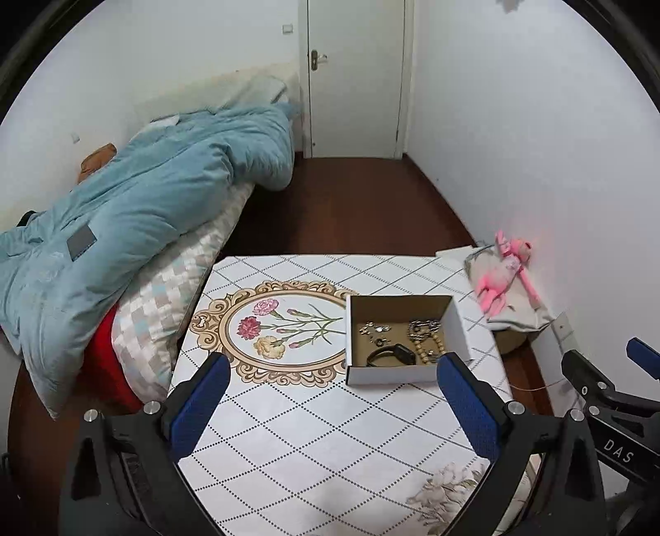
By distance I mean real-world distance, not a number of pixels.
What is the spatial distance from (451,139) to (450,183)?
0.953ft

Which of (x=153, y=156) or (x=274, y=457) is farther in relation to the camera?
(x=153, y=156)

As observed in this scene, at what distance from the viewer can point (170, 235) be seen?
48.0 cm

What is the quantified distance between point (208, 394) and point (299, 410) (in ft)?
0.908

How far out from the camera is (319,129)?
1.953 m

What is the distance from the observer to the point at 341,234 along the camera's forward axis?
132.9cm

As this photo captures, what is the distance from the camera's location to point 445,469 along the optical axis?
0.251 m

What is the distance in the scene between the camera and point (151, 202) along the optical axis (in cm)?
43.7

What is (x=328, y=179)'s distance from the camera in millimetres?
1815

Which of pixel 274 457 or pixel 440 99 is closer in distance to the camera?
pixel 274 457

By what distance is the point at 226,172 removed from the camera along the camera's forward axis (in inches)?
24.62

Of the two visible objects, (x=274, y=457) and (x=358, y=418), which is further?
(x=358, y=418)

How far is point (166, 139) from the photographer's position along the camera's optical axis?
88.6 centimetres

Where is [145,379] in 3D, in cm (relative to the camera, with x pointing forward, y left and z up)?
(34.5, 34.3, -18.2)

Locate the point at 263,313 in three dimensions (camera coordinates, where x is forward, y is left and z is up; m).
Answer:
(0.442, 0.124, -0.059)

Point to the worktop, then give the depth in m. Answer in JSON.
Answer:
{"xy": [313, 432], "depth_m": 0.302}

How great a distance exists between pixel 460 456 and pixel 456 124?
61.44 inches

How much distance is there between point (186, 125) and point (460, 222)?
1916 millimetres
